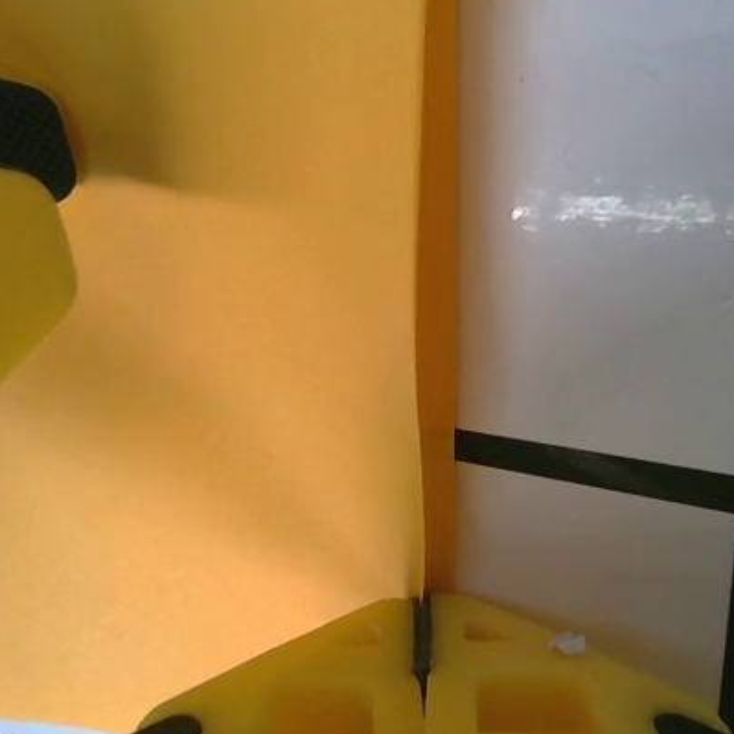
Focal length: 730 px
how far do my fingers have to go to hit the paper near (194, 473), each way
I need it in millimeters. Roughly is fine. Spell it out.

left thirty-four millimetres / up ten millimetres / forward twenty-two millimetres

